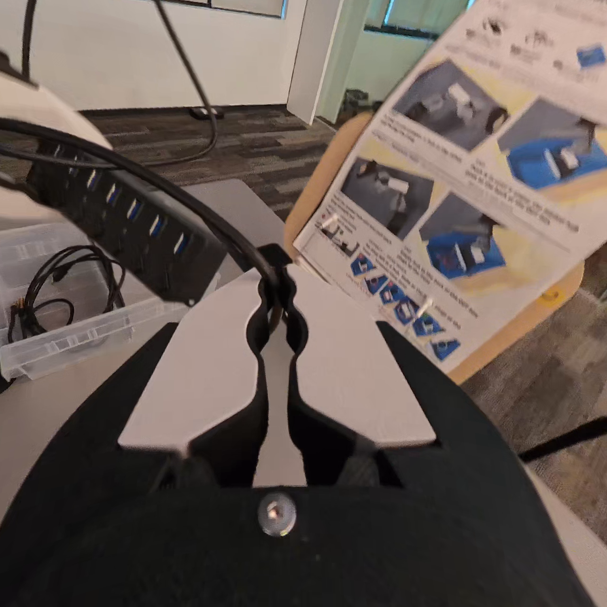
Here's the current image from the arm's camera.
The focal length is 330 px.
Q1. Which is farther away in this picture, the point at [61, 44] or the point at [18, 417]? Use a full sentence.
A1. Of the point at [61, 44] and the point at [18, 417], the camera is farther from the point at [61, 44].

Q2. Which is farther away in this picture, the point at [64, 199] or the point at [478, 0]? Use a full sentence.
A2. Checking the point at [64, 199] against the point at [478, 0], the farther from the camera turns out to be the point at [478, 0].

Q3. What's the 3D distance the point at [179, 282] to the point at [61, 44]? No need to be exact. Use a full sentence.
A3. The direct distance between the point at [179, 282] and the point at [61, 44] works out to 287 centimetres.

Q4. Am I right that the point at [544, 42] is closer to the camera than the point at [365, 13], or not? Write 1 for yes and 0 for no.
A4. 1

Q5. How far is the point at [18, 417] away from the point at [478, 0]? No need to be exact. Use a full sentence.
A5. The Euclidean distance from the point at [18, 417] to the point at [478, 0] measures 76 centimetres.

